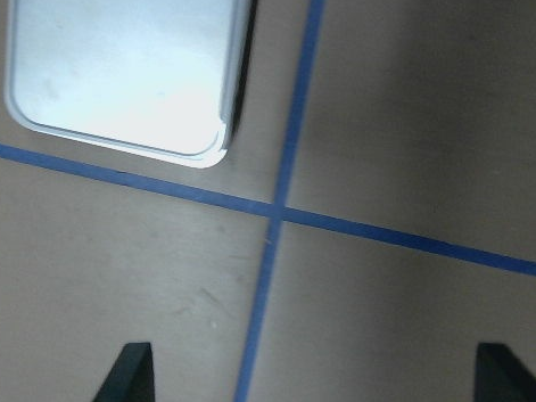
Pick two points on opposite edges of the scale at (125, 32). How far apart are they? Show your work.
Physical span ~ 16.2 cm
Opposite edges: (8, 29), (248, 41)
Span in the image = sqrt((248 - 8)**2 + (41 - 29)**2) = 240 px
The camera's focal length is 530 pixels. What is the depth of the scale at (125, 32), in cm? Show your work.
Distance = focal length * physical span / span in the image = 530 * 16.2 / 240 = 35.8 cm
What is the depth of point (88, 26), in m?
0.354
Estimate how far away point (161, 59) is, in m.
0.352
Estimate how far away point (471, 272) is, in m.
0.389
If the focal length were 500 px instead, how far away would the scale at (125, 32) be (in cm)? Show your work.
Distance = focal length * physical span / span in the image = 500 * 16.2 / 240 = 33.8 cm
